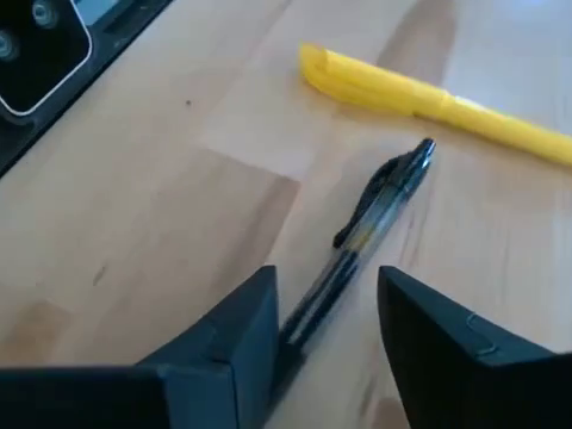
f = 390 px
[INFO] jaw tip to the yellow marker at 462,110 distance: 9.1 centimeters
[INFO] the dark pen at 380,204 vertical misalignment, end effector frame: 1.4 centimeters up
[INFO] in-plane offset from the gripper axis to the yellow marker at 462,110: 5.6 centimeters to the right; 4.1 centimeters up
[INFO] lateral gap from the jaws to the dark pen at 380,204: 1.9 centimeters to the right
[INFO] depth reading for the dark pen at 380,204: 12.7 centimeters
